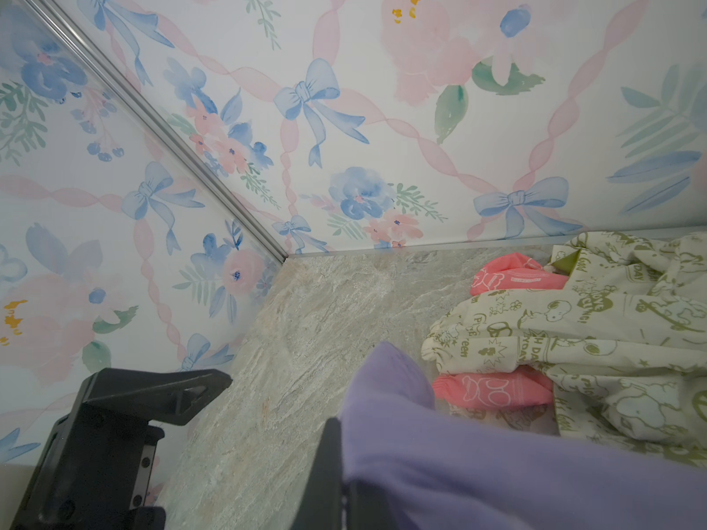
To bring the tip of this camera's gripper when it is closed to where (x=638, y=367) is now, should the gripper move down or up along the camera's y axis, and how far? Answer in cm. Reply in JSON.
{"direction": "down", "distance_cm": 3.4}

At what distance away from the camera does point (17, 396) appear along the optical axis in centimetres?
49.5

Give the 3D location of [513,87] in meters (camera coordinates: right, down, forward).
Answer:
(0.213, -0.223, 0.406)

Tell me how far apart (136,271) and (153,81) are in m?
0.385

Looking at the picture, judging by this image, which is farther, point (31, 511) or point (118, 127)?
point (118, 127)

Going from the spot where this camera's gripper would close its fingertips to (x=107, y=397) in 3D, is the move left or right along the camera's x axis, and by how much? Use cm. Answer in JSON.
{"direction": "left", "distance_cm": 13.5}

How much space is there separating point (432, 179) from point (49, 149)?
0.726 m

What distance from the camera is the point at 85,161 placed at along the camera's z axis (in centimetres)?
58.7

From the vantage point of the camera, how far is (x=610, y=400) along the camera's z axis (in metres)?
0.275

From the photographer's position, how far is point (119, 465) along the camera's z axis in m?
0.174

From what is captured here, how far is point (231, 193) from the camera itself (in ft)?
2.689

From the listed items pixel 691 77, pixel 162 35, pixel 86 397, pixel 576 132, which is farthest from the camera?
pixel 162 35

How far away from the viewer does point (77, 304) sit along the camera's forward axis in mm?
569

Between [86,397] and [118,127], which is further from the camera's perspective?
[118,127]

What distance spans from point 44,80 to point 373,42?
625mm

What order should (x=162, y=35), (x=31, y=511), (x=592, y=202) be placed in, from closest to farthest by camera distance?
(x=31, y=511) < (x=592, y=202) < (x=162, y=35)

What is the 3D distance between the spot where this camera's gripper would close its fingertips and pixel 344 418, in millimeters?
6

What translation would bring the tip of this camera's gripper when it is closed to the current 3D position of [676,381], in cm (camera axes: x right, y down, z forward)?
(27.4, 4.1, 16.3)

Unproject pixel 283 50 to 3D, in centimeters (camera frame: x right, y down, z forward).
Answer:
(-11.5, -32.4, 47.5)

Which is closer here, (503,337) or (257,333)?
(503,337)

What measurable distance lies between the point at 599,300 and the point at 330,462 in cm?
36.7

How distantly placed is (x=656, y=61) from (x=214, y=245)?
87.6 cm

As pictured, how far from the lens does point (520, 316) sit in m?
0.371

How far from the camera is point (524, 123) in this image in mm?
434

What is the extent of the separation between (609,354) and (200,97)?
0.757 metres

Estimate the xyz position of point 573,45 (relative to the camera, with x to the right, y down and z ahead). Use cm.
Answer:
(25.5, -23.9, 35.4)

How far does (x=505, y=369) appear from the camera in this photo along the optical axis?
350 mm
